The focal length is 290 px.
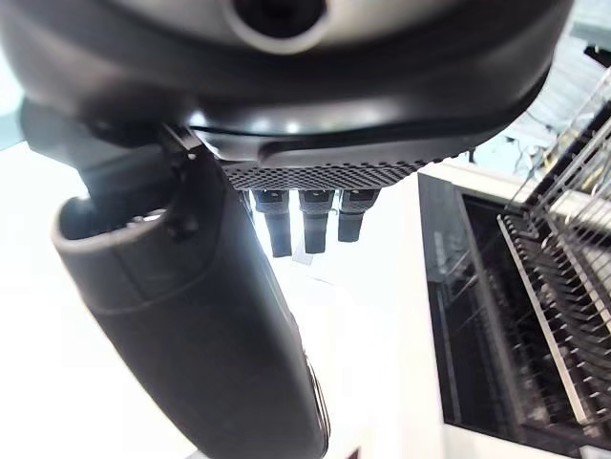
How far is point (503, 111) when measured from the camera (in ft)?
0.169

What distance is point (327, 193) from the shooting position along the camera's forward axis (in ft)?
0.447

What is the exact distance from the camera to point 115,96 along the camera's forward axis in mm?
43

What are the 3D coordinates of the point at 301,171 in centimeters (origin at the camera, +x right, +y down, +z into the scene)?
(-0.1, -1.9, 7.9)

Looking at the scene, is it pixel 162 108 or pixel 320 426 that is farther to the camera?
pixel 320 426

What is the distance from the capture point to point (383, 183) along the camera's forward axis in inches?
3.70

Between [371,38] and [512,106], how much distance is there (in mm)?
29

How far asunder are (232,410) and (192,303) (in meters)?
0.027

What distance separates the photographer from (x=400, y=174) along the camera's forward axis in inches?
3.17

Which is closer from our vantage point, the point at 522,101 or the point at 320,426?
the point at 522,101

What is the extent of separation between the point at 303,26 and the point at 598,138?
93.0 centimetres

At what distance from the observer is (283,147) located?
5.7 centimetres

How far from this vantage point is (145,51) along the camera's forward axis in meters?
0.040

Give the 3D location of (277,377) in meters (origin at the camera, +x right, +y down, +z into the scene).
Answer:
(-0.006, 0.030, 0.064)

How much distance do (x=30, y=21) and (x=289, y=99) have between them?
0.035 metres

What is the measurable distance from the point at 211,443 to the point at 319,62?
76 mm

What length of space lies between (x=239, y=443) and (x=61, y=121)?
71mm

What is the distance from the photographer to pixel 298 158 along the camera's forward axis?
0.202ft

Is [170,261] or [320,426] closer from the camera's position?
[170,261]

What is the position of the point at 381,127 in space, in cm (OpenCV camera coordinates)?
(1.4, -2.0, 5.3)

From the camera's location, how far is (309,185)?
0.098 meters
